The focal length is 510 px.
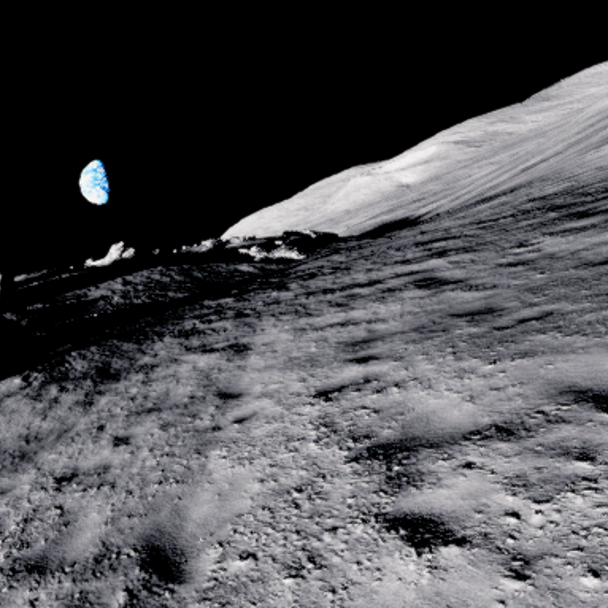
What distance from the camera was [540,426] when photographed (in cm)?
447

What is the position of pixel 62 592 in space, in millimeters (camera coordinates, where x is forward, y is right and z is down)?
(4642, -2268, 2684)

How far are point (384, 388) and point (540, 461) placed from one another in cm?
249

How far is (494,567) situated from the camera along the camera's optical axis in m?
3.29

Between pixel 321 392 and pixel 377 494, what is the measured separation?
2759mm

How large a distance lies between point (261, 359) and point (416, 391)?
15.8 feet

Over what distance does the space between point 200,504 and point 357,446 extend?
1771mm

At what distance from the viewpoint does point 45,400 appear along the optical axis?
11.9 m

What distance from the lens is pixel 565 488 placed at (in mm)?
3704

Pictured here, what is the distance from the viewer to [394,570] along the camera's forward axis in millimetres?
3549

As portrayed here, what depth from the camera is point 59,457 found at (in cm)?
834

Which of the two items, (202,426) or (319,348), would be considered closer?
(202,426)

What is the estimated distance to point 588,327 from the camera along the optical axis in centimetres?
605

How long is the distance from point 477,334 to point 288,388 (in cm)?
277

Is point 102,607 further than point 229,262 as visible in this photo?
No

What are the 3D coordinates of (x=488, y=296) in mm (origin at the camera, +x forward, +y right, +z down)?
(9293, 3075, -169)

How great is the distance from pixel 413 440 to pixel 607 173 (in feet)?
58.1

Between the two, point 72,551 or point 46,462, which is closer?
point 72,551

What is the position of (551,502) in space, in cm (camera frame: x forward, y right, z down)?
(363, 155, 126)

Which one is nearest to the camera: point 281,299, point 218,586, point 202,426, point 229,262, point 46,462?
point 218,586

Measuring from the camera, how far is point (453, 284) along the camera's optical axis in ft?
35.8

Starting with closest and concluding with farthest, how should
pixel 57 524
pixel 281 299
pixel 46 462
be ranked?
pixel 57 524, pixel 46 462, pixel 281 299

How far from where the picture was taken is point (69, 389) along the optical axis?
12466mm
